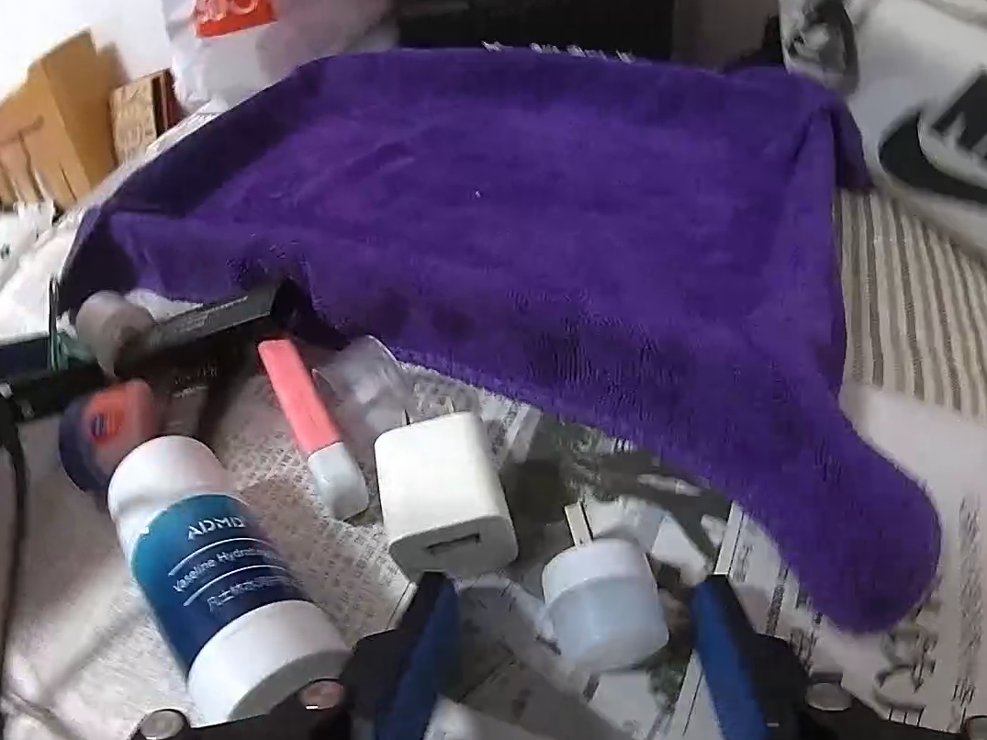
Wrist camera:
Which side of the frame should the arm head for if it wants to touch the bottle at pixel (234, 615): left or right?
left
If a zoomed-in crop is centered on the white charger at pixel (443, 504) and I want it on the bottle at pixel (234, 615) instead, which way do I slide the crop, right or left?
left
